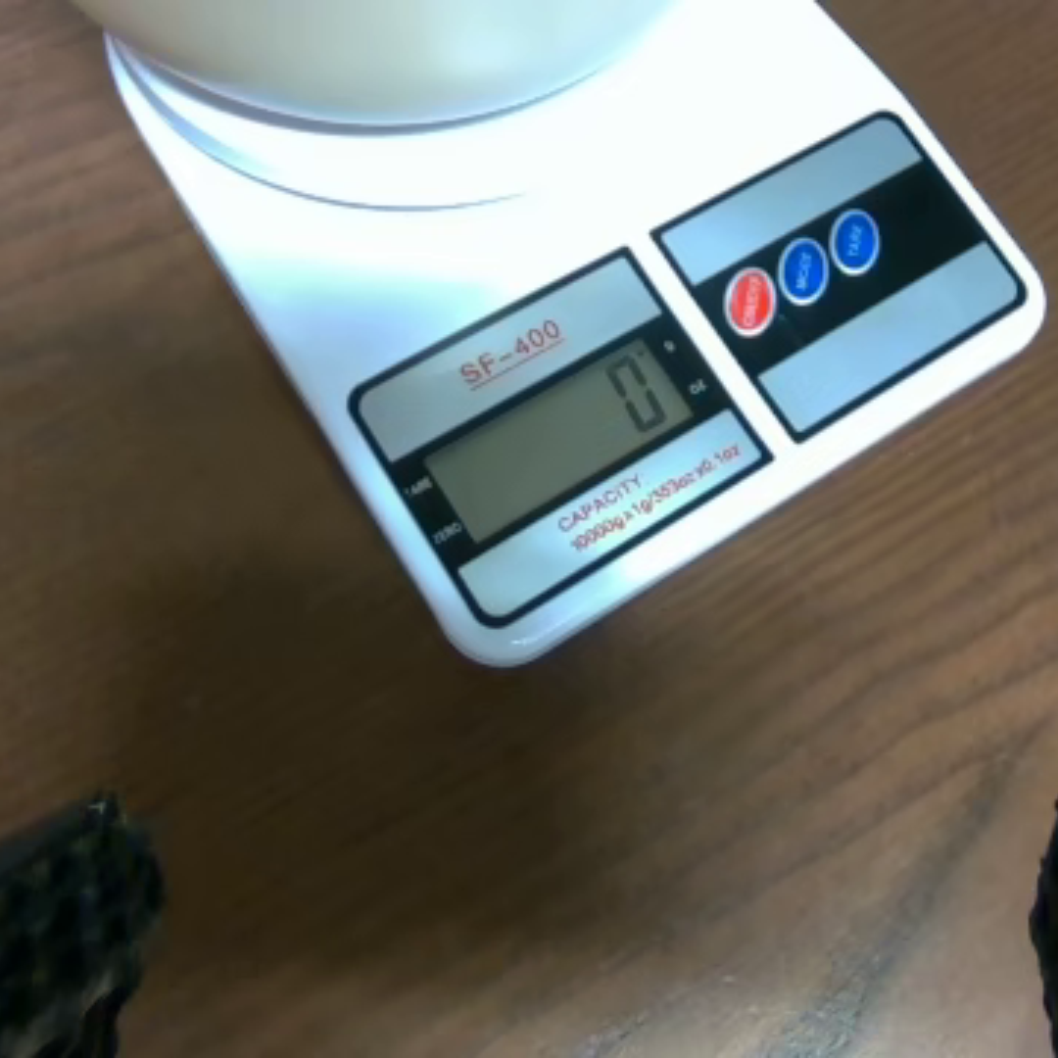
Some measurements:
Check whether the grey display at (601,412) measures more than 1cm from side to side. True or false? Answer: True.
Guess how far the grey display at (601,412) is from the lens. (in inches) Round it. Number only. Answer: 8
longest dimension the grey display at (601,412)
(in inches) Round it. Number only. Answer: 2
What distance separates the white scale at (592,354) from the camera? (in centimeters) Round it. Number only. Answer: 19
